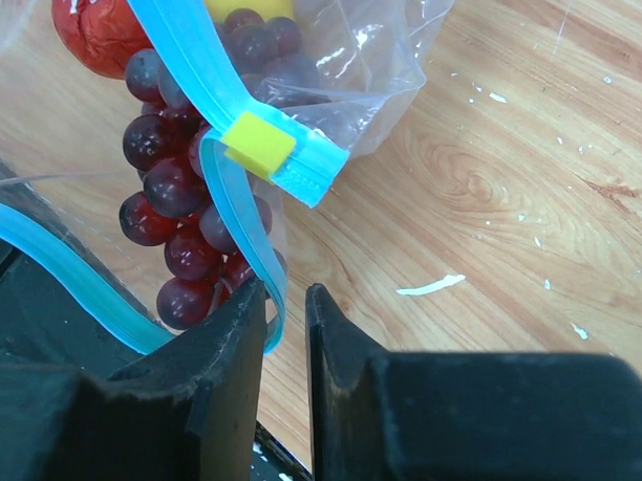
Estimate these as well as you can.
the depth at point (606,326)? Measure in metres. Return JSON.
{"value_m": 0.214}

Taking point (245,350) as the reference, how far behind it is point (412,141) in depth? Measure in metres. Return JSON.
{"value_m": 0.137}

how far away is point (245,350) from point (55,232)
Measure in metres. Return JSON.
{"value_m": 0.219}

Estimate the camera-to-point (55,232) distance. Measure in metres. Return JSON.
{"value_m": 0.267}

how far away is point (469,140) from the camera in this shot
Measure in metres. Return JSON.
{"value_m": 0.239}

